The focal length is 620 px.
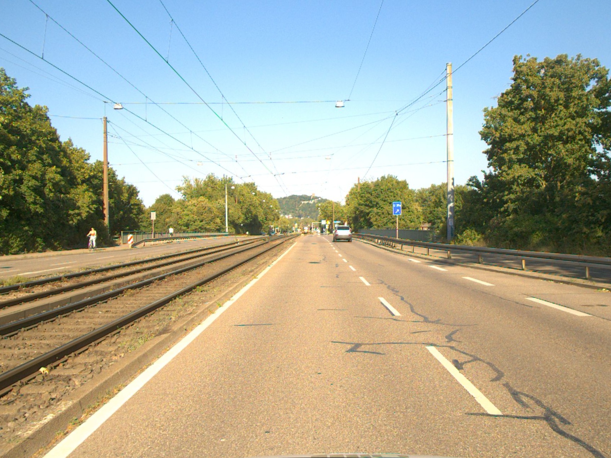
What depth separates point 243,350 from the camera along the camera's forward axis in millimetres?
7840

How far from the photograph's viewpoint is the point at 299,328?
951 centimetres

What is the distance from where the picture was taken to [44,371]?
21.5 feet

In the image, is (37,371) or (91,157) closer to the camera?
(37,371)

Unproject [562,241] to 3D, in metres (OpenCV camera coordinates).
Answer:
(10.87, 0.48, 25.68)

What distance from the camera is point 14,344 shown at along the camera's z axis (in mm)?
8552

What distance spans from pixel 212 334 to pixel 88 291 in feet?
20.1

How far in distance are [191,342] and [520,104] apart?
101 ft

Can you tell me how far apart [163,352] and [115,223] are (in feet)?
222

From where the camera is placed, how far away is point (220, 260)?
91.9 feet

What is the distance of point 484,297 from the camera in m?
13.9

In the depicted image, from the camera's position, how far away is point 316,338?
8.59 metres

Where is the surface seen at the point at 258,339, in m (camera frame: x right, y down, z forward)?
(-0.66, 1.48, 8.67)

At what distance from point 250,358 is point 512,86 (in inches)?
1201

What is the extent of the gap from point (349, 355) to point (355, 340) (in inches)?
43.2

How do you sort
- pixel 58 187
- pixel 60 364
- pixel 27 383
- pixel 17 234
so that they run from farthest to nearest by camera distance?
pixel 58 187, pixel 17 234, pixel 60 364, pixel 27 383

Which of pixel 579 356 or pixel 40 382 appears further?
pixel 579 356

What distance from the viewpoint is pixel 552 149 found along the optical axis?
33.1 meters

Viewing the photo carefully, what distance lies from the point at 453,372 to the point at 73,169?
53023 millimetres

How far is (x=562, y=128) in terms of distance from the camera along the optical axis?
30.7 metres

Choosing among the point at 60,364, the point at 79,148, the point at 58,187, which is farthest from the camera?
the point at 79,148

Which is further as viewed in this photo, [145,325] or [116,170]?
[116,170]

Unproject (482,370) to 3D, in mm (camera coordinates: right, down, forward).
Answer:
(1927, 1471, 6646)
